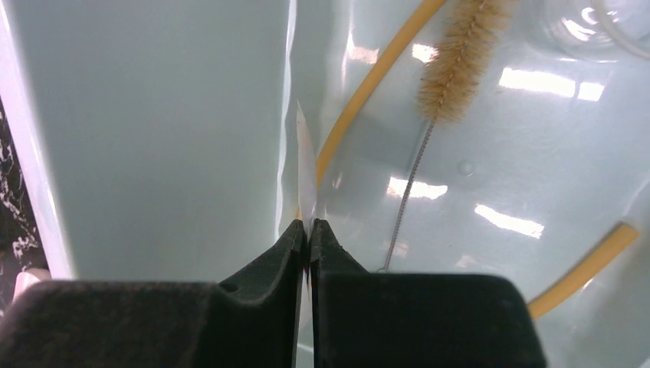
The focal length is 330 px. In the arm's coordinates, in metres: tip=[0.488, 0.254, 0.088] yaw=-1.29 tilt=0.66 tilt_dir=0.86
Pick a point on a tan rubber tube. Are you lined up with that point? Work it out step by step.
Tan rubber tube: at (624, 235)
Spot straight below the gripper: (351, 185)
Gap right in the picture ≈ 0.137 m
Gap up in the picture ≈ -0.008 m
Picture right, in the arm's axes = (cos(yaw), sin(yaw)) = (cos(-1.29), sin(-1.29)) = (0.277, -0.961)
Picture up, in the arm's axes = (-sin(yaw), cos(yaw)) = (0.961, 0.277)
Move = gap right × picture right + gap up × picture up = 0.137 × (0.277, -0.961) + (-0.008) × (0.961, 0.277) = (0.030, -0.134) m
Goal = tip + move = (0.488, 0.254) + (0.030, -0.134) = (0.518, 0.120) m
Length of the move = √(0.030² + (-0.134)²) = 0.137 m
Lined up (within 0.02 m)? 0.137 ≥ 0.02, so no
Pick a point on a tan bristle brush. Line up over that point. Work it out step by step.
Tan bristle brush: at (454, 70)
Spot straight below the gripper: (351, 185)
Gap right in the picture ≈ 0.052 m
Gap up in the picture ≈ 0.066 m
Picture right, in the arm's axes = (cos(yaw), sin(yaw)) = (cos(-1.29), sin(-1.29)) = (0.277, -0.961)
Picture up, in the arm's axes = (-sin(yaw), cos(yaw)) = (0.961, 0.277)
Move = gap right × picture right + gap up × picture up = 0.052 × (0.277, -0.961) + 0.066 × (0.961, 0.277) = (0.078, -0.032) m
Goal = tip + move = (0.488, 0.254) + (0.078, -0.032) = (0.566, 0.222) m
Length of the move = √(0.078² + (-0.032)²) = 0.084 m
Lined up before the move (within 0.02 m)? 0.084 ≥ 0.02, so no
